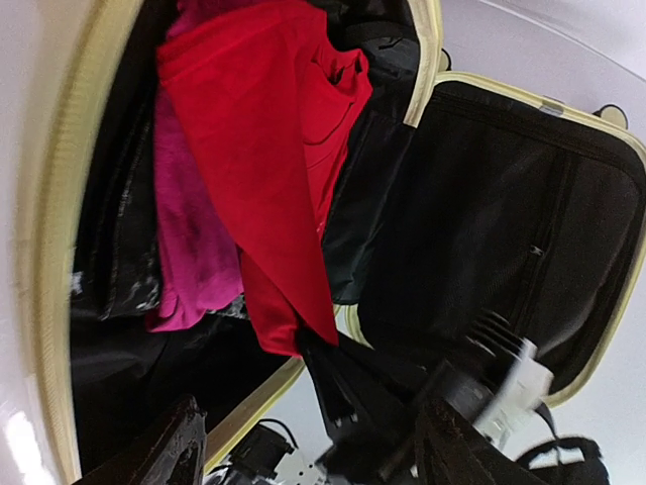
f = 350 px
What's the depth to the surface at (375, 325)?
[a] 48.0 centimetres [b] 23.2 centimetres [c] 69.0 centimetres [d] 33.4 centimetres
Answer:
[a]
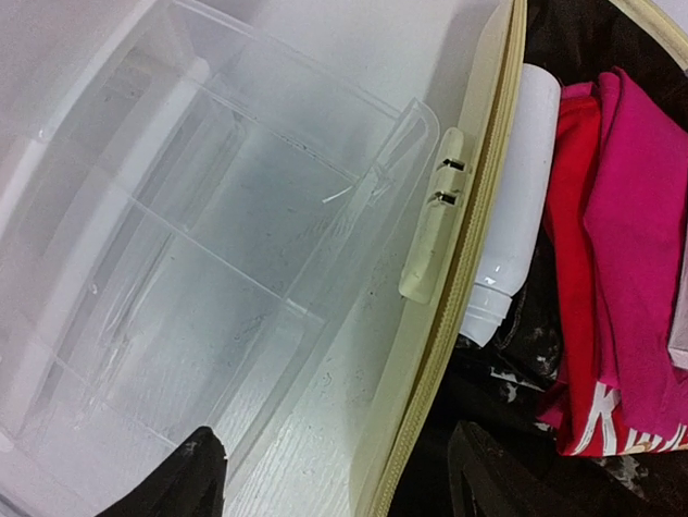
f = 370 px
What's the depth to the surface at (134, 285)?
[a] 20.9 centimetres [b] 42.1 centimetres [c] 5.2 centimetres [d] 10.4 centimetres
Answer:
[a]
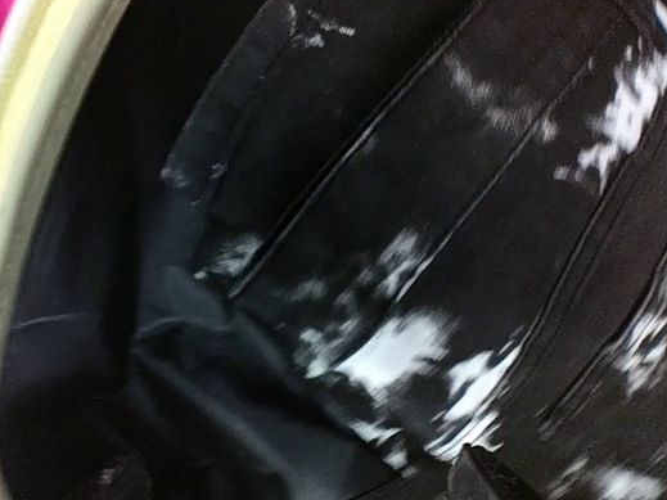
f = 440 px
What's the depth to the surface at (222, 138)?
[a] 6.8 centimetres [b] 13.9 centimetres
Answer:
[b]
